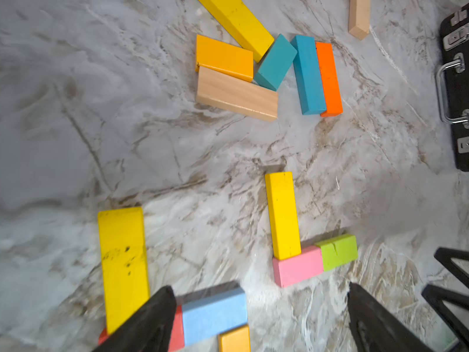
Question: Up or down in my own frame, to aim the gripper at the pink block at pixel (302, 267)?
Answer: Down.

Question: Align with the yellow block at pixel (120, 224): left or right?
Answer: Left.

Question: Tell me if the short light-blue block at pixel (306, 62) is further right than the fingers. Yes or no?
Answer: Yes.

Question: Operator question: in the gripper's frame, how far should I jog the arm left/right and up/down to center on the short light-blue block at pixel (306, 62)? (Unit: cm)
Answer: 5.8 centimetres to the right and 10.3 centimetres up.

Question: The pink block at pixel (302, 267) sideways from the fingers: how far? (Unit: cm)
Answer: 4.8 centimetres to the right.

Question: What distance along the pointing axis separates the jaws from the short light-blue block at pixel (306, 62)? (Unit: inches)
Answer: 8.8 inches.

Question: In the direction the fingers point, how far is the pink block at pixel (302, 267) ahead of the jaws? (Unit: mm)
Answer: 98 millimetres.

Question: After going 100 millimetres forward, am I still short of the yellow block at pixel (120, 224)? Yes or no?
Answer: No.

